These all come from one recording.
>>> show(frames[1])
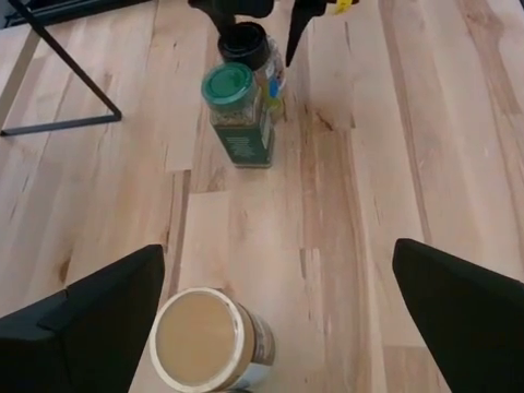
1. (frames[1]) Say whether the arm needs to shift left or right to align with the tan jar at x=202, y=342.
The tan jar at x=202, y=342? left.
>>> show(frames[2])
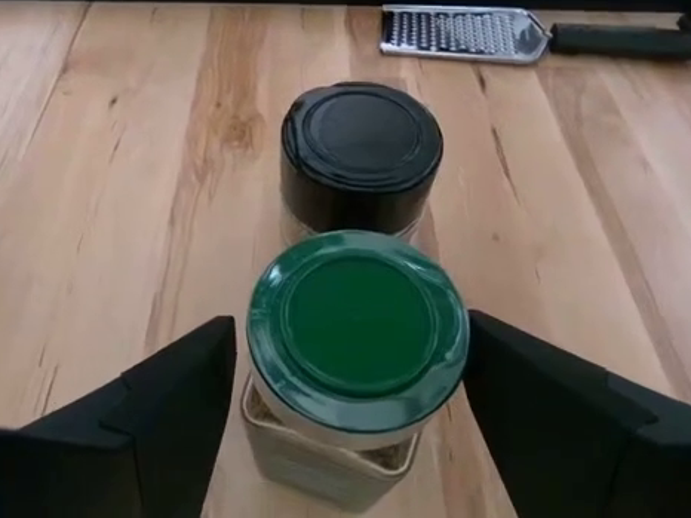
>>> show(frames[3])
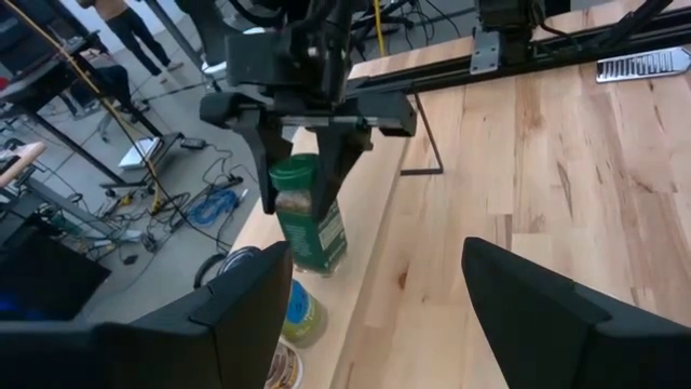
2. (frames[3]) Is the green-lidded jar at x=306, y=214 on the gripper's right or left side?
Left, judging by the image.
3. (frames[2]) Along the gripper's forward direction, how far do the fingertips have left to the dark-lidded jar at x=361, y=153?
About 0.030 m.
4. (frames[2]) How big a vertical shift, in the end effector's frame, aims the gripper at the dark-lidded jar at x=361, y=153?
Roughly 0.038 m up.
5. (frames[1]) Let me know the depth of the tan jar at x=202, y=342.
The depth is 0.202 m.
